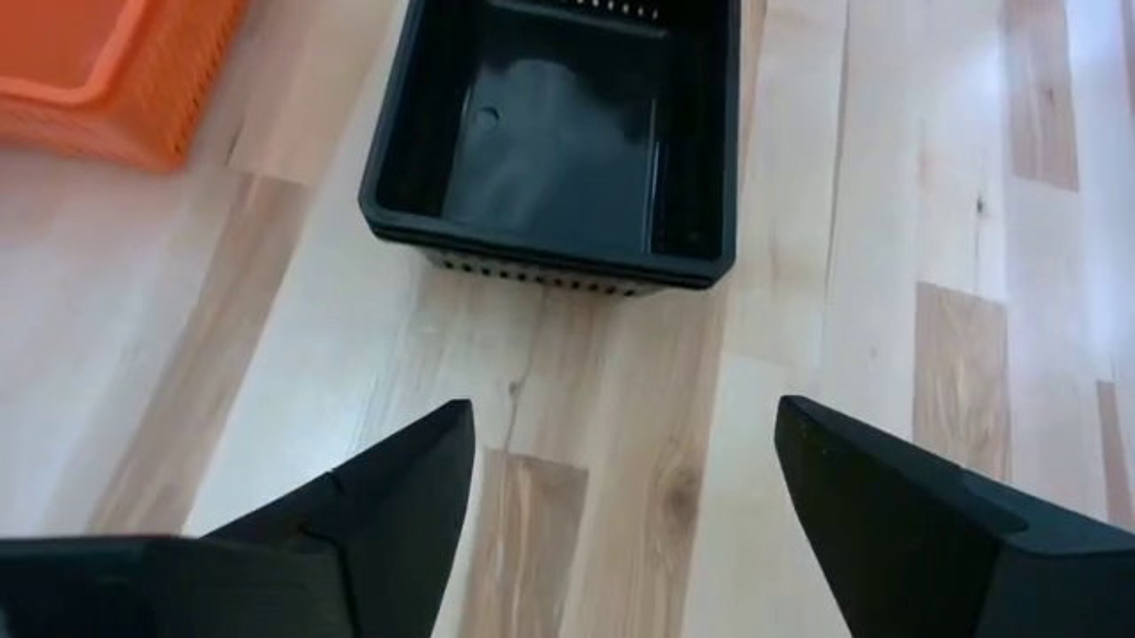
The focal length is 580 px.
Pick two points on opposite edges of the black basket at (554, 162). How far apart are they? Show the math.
True span ≈ 11.5 cm
Opposite edges: (373, 147), (735, 147)
Span in pixels = 735 - 373 = 362 px
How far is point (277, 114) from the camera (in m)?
0.239
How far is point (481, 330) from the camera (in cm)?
22.4
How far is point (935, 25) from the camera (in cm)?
31.2
